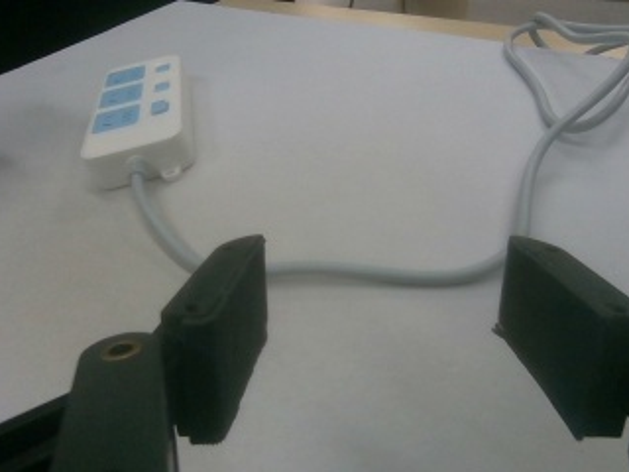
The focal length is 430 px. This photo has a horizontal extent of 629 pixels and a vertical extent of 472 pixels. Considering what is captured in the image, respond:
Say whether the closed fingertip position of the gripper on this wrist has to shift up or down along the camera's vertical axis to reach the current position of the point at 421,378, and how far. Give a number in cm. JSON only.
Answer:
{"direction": "down", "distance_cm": 5.4}

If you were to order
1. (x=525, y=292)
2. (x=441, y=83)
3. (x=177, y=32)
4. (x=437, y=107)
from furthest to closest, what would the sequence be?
(x=177, y=32)
(x=441, y=83)
(x=437, y=107)
(x=525, y=292)

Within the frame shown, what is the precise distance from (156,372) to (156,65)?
0.407 meters

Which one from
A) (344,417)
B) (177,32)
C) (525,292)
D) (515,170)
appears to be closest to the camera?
(525,292)

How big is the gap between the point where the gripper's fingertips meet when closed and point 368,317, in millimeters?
99

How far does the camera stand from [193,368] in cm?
7.0

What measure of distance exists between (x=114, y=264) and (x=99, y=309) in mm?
33

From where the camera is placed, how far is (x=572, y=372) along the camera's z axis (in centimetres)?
7.0

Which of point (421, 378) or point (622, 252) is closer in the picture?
point (421, 378)

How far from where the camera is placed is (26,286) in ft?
0.859

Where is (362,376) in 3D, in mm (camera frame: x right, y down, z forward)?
(21, 61, 183)

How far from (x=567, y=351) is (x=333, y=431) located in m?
0.119

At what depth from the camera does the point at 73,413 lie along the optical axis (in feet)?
0.183

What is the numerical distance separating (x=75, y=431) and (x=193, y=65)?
47.5cm

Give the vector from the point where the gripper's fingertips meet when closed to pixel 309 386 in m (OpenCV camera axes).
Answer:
(-0.019, 0.058, 0.074)

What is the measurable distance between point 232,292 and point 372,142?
253mm

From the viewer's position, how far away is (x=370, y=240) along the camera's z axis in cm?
24.0

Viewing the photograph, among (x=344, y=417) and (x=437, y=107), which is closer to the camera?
(x=344, y=417)

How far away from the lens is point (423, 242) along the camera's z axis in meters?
0.233

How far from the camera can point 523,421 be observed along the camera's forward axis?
0.519 ft

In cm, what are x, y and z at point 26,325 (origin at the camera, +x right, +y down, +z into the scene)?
(-15.3, 4.8, 23.9)

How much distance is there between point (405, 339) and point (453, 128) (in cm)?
18.0

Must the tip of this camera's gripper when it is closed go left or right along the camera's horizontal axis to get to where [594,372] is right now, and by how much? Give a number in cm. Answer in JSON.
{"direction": "right", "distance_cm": 2.7}

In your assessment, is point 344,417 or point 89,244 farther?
point 89,244

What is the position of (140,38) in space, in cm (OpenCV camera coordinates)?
(-21.8, -25.0, 55.5)

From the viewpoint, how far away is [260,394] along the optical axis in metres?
0.186

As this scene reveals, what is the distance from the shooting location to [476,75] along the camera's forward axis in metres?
0.359
